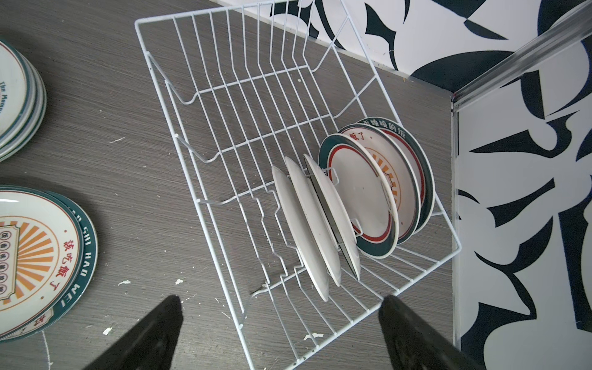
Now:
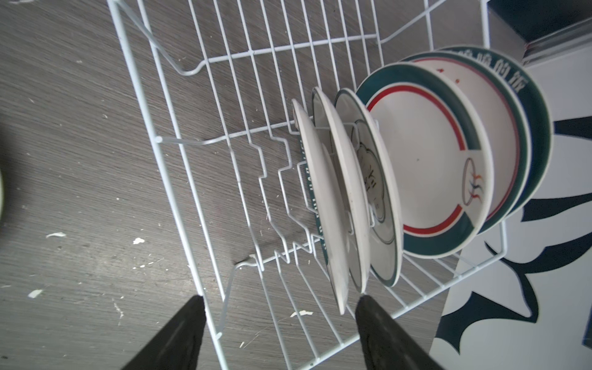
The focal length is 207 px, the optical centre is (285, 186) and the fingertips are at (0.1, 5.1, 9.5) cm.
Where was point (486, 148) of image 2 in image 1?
[382, 175]
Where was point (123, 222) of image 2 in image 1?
[168, 268]
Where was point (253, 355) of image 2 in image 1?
out of view
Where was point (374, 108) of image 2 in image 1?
[332, 160]
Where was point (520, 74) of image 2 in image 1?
[400, 129]
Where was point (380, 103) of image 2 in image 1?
[334, 156]
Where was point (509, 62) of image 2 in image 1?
[393, 123]
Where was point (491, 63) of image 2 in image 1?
[387, 125]
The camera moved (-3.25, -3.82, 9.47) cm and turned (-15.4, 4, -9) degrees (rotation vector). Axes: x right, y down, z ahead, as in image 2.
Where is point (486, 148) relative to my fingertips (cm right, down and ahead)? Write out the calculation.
Same point in image 1: (382, 175)
Lens distortion: small
With the camera's turn undone = (382, 175) rotated by (15.4, -4, 9) degrees = (373, 133)
Parallax in x = 373 - 486 = -113 px
Pixels from centre = 373 - 285 = 88 px
Depth = (focal length * move right - pixels from centre * move ahead) / parallax = (207 * (-3.25) - 88 * 9.47) / (-113) = (-672.75 - 833.36) / (-113) = -1506.11 / (-113) = 13.3 cm
Right of the camera ≈ 13.0 cm
Down from the camera ≈ -2.3 cm
From the fingertips = (right, down, depth) - fingertips = (13.0, -2.3, 13.3) - (0.1, 5.1, 9.5) = (12.9, -7.4, 3.8) cm
Between the fingers? no
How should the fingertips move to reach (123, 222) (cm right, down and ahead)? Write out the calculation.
Same point in image 1: (168, 268)
Lens distortion: small, but non-square pixels can throw off triangulation
Depth by eye ≈ 23.6 cm
Right of the camera ≈ -18.4 cm
Down from the camera ≈ 3.7 cm
From the fingertips = (right, down, depth) - fingertips = (-18.4, 3.7, 23.6) - (0.1, 5.1, 9.5) = (-18.5, -1.4, 14.1) cm
Between the fingers? no
